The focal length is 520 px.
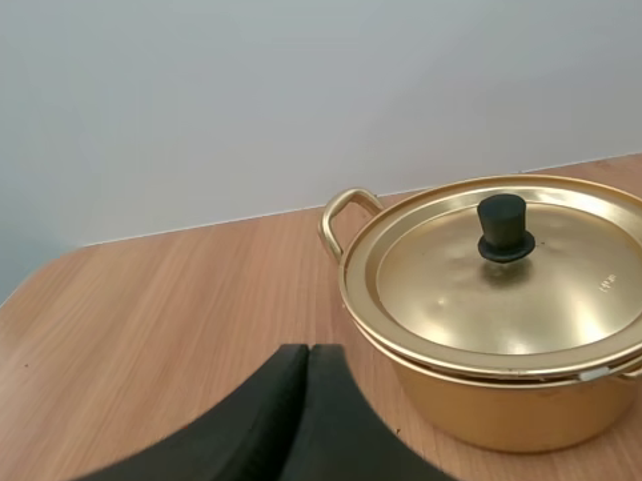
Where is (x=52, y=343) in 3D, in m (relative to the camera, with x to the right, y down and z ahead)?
(-0.199, 0.076, 0.403)

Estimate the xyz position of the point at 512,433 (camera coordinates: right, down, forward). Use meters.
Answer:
(0.084, 0.085, 0.221)

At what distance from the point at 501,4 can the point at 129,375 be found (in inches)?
15.32

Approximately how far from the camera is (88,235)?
54.0 cm

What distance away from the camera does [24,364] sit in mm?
387

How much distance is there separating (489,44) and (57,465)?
421mm

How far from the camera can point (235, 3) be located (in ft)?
1.361

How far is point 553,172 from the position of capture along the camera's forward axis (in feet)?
1.507

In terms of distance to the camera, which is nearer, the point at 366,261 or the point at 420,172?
the point at 366,261

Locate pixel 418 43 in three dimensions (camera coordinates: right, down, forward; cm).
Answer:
(8.1, -16.3, 42.1)

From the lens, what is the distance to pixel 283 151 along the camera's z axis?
0.480 meters

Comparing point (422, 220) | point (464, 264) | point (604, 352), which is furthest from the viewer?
point (422, 220)

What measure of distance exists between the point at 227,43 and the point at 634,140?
1.218 ft

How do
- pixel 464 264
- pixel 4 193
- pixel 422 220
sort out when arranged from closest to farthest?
1. pixel 464 264
2. pixel 422 220
3. pixel 4 193

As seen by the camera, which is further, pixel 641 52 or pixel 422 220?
pixel 641 52

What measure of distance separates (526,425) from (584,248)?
0.086m

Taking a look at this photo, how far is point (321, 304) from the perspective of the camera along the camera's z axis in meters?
0.368

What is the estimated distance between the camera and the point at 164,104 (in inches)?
18.25

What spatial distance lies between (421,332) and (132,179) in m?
0.374

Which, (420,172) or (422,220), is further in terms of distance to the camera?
(420,172)

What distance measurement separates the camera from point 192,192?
0.508 m

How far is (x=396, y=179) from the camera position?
0.485 m

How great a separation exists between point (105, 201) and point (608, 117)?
476 mm
